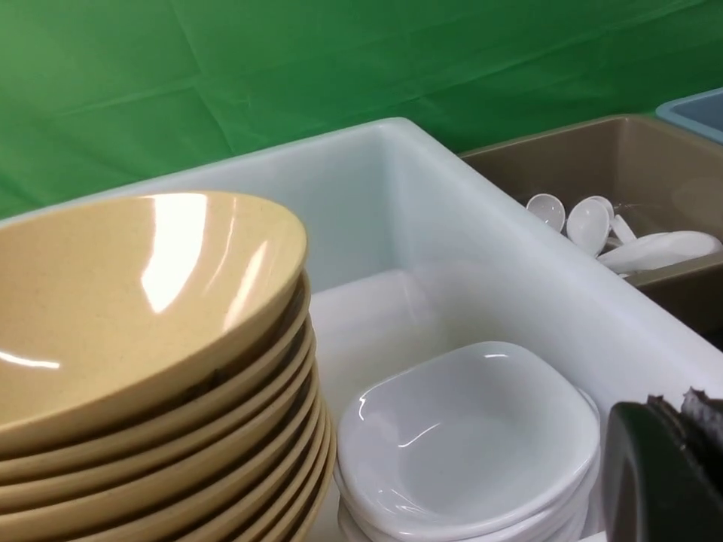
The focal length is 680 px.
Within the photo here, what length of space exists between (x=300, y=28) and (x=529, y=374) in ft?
1.273

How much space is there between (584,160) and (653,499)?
642mm

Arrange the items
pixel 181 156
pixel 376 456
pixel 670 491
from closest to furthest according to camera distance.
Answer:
1. pixel 670 491
2. pixel 376 456
3. pixel 181 156

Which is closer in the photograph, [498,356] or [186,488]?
[186,488]

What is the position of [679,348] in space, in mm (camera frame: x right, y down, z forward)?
(129, 32, 268)

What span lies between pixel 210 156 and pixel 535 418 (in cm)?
42.1

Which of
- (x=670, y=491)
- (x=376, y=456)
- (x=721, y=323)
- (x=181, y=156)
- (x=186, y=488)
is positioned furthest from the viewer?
(x=181, y=156)

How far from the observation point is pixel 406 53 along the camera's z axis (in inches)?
24.71

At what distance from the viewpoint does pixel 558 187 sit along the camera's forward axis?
2.273 ft

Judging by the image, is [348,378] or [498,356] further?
[348,378]

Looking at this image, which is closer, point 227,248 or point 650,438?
point 650,438

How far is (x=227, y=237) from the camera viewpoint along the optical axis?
386 millimetres

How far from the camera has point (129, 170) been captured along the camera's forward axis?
2.098ft

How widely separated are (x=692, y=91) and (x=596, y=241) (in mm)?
221

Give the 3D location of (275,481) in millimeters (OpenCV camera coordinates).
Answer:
(-36, 87, 285)

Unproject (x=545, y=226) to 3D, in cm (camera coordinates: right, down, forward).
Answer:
(10.4, -2.5, 37.8)

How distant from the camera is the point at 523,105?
670 millimetres

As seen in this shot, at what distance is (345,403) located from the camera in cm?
49.5

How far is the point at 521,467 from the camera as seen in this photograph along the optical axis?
12.64 inches

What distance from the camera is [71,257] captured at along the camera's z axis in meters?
0.405

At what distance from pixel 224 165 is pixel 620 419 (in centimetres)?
54.4

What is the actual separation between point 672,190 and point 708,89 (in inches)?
6.14

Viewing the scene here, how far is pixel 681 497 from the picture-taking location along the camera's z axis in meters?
0.088
